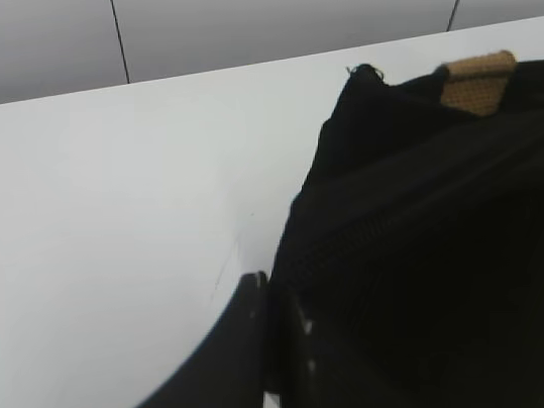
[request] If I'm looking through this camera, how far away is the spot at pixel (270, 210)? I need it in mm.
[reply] 381 millimeters
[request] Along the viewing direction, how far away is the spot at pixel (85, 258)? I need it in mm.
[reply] 350 millimeters
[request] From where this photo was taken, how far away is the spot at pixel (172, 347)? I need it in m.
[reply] 0.306 meters
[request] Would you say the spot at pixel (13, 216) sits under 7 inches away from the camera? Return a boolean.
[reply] false
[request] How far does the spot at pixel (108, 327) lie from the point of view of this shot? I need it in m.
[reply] 0.315 meters
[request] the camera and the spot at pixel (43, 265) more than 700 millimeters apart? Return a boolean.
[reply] false
